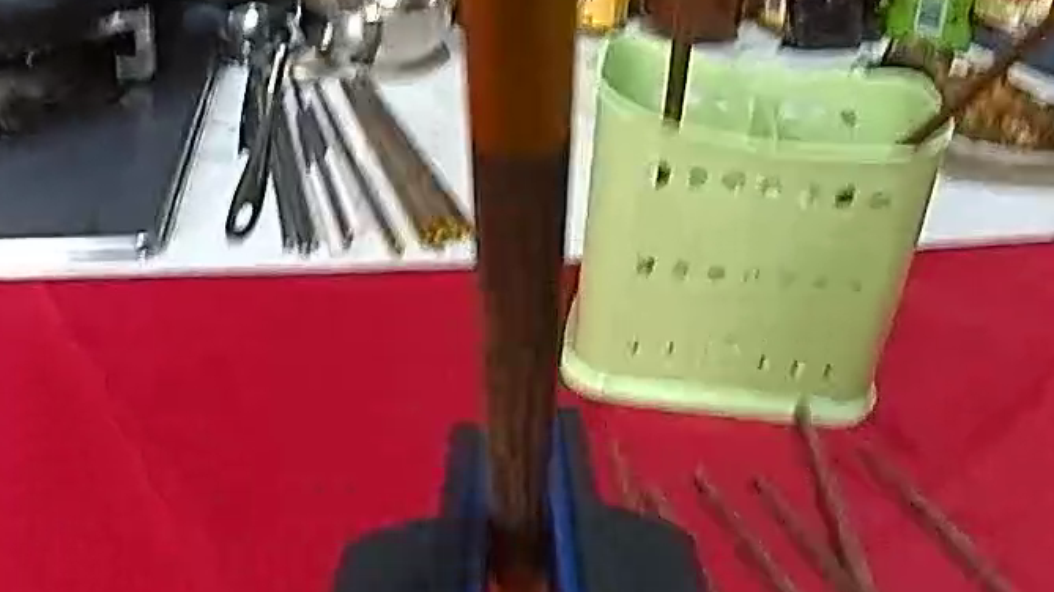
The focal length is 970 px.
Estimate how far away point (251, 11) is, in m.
0.771
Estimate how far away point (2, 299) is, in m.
0.438
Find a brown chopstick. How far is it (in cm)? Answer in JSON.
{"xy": [941, 525], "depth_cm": 34.4}
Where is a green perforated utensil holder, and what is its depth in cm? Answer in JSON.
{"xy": [747, 233], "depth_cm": 36.9}
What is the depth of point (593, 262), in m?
0.394
